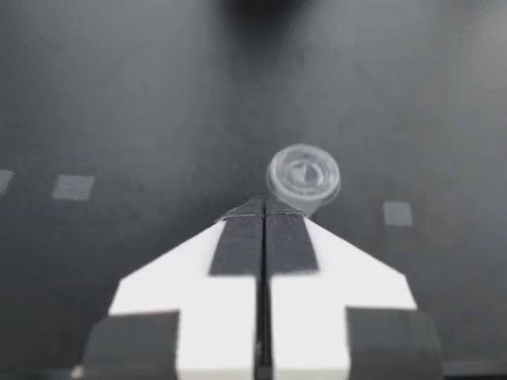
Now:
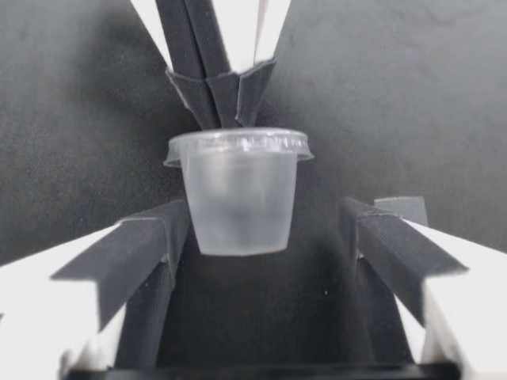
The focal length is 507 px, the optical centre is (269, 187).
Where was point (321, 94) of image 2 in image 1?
[354, 152]
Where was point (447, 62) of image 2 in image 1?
[420, 141]
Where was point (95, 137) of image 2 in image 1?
[242, 162]
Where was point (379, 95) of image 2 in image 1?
[385, 154]
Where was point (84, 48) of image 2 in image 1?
[236, 122]
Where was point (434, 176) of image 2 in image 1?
[412, 194]
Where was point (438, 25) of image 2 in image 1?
[416, 124]
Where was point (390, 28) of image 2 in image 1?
[391, 124]
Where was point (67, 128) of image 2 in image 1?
[229, 157]
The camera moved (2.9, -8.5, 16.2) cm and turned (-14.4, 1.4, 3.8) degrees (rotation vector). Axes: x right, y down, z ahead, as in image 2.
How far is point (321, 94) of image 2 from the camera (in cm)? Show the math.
Match in image 1: (354, 152)
Lens distortion: small
Corrected for the turn = (354, 152) rotated by (14.4, -1.4, -3.8) degrees = (338, 14)
Shift in y = 14 - 94 = -80 px
Pixels from centre = 14 - 187 = -173 px
Depth = (focal length * move down - pixels from centre * move ahead) / shift = (507 * (-8.5) - (-173) * 16.2) / (-80) = (-4309.5 - (-2802.6)) / (-80) = -1506.9 / (-80) = 18.8 cm
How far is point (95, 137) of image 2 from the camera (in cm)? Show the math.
Match in image 1: (242, 162)
Lens distortion: small
Corrected for the turn = (242, 162) rotated by (14.4, -1.4, -3.8) degrees = (222, 32)
Shift in x = 222 - 95 = 127 px
Pixels from centre = 222 - 269 = -47 px
Depth = (focal length * move right - pixels from centre * move ahead) / shift = (507 * 2.9 - (-47) * 16.2) / 127 = (1470.3 - (-761.4)) / 127 = 2231.7 / 127 = 17.6 cm
